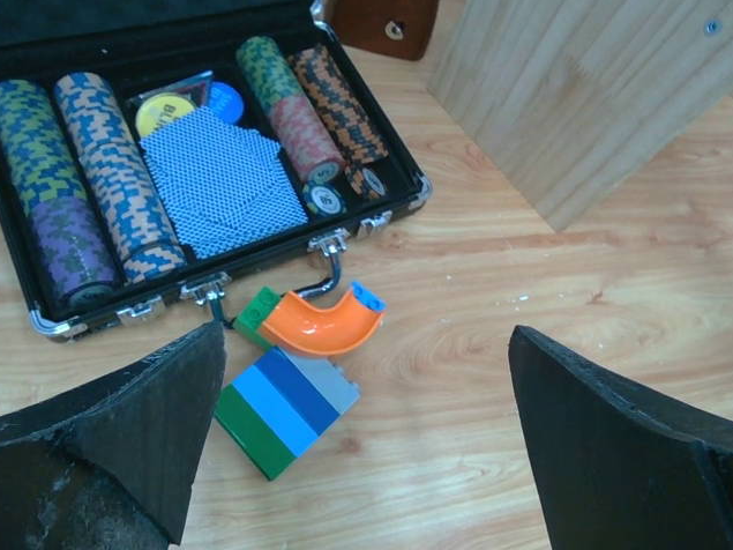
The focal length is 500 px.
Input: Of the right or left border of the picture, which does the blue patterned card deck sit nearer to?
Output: left
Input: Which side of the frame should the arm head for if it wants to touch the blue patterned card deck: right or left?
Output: left
